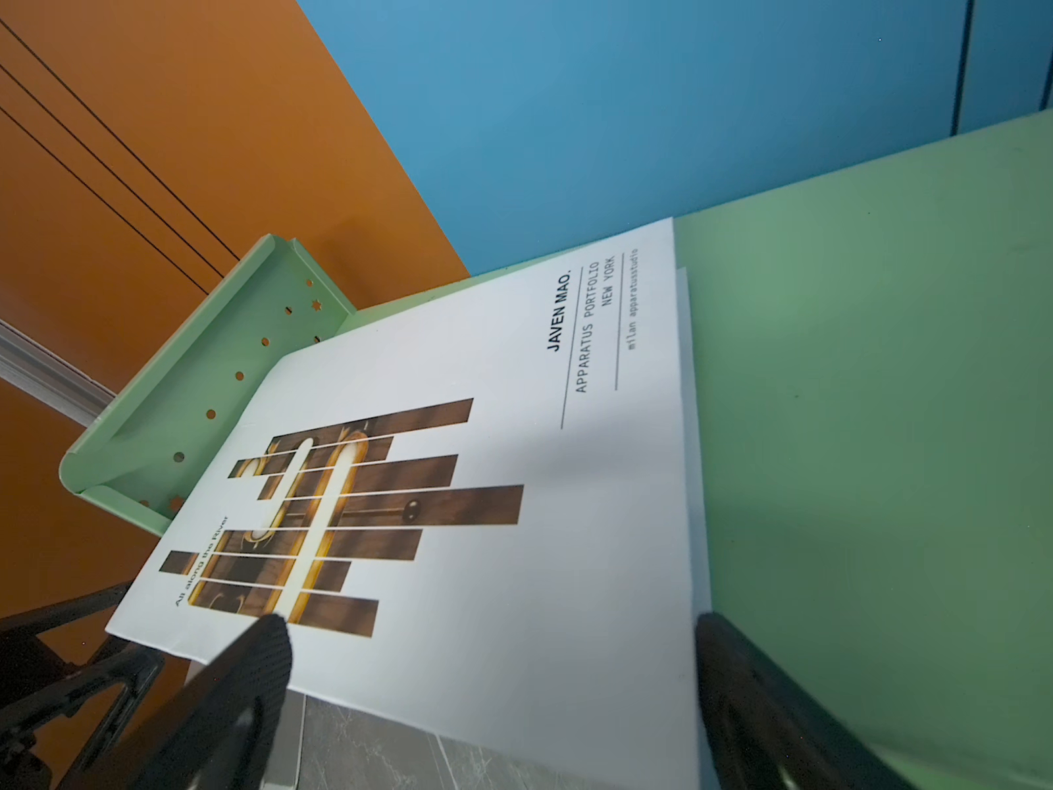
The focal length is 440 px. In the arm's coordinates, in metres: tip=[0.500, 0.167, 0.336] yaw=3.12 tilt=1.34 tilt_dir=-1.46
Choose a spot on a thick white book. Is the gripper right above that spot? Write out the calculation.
Thick white book: pixel (439, 500)
Going straight down, the gripper lands at: (523, 664)
Error right in the picture ≈ -0.029 m
Error up in the picture ≈ 0.053 m
Picture right, in the arm's axes = (cos(yaw), sin(yaw)) = (cos(3.12), sin(3.12)) = (-1.000, 0.022)
Picture up, in the arm's axes = (-sin(yaw), cos(yaw)) = (-0.022, -1.000)
Move = error right × picture right + error up × picture up = -0.029 × (-1.000, 0.022) + 0.053 × (-0.022, -1.000) = (0.028, -0.054) m
Target = tip + move = (0.500, 0.167) + (0.028, -0.054) = (0.528, 0.113) m
Length of the move = √(0.028² + (-0.054)²) = 0.061 m
Lined up (within 0.02 m)? 0.061 ≥ 0.02, so no
